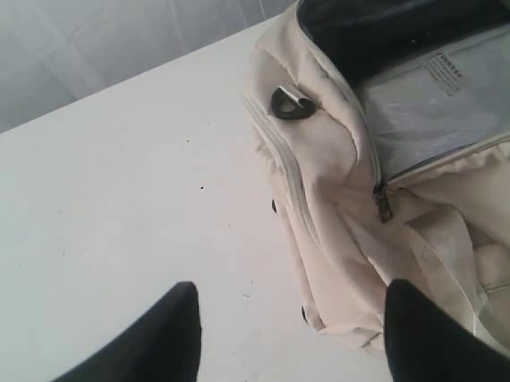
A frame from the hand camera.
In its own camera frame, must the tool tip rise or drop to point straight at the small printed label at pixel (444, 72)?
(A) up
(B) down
A
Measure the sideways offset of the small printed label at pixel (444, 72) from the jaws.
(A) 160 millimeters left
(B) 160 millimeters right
B
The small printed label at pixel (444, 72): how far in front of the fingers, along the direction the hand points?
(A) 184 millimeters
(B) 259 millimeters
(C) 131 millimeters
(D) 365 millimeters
D
